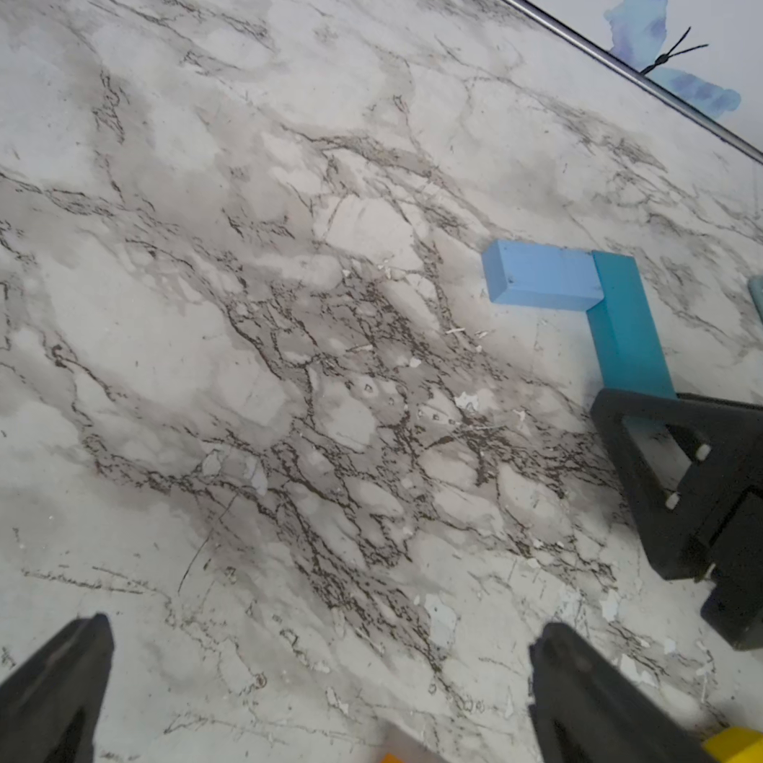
- State whether the light-blue block seen at (x=535, y=274) appears left or right of the gripper.
- right
- Quick check: fingertips to the yellow block seen at (x=742, y=748), along the approach axis, how far, in centimetres?
- 4.2 centimeters
- Q: lateral offset of the yellow block seen at (x=742, y=748) from the end effector's fingertips. (Unit: centimetres)
- 16.5 centimeters right
- Along the gripper's pointing direction, would the light-blue block seen at (x=535, y=274) lie beyond a 41 centimeters advance? Write 1 for yes and 0 for no.
- 0
